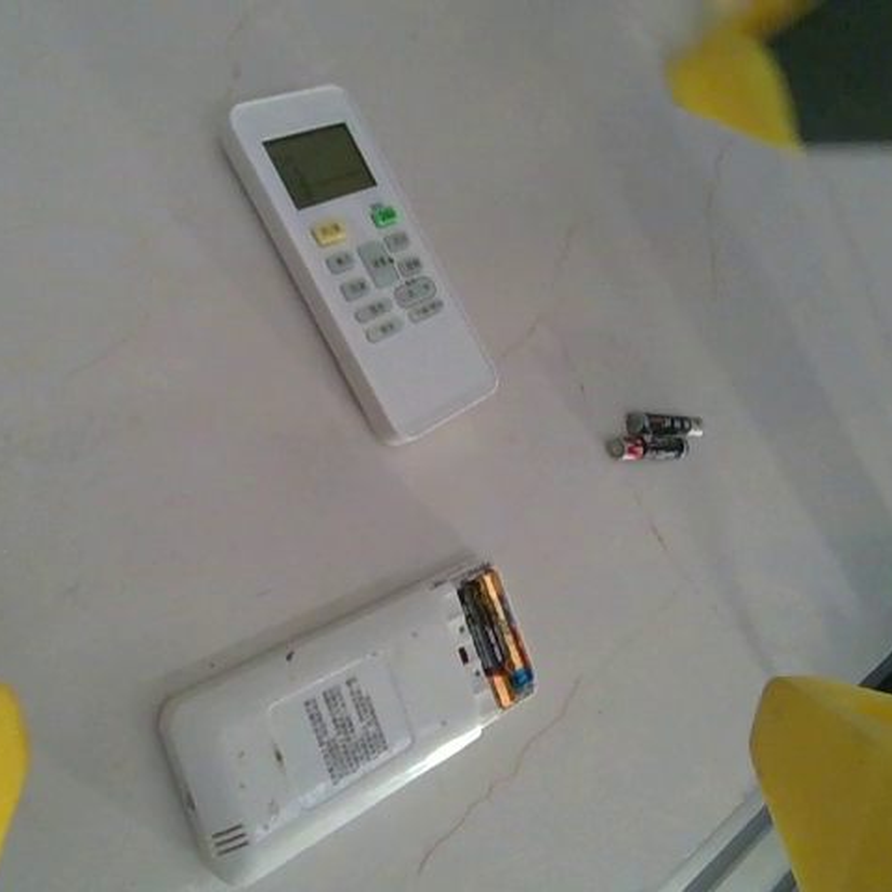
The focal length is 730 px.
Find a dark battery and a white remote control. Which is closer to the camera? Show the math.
Dark battery: at (655, 426), depth ≈ 32.7 cm
White remote control: at (320, 184), depth ≈ 25.9 cm
Depths: 25.9 < 32.7
Answer: white remote control
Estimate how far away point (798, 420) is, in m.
0.399
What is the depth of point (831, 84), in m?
0.184
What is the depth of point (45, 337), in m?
0.217
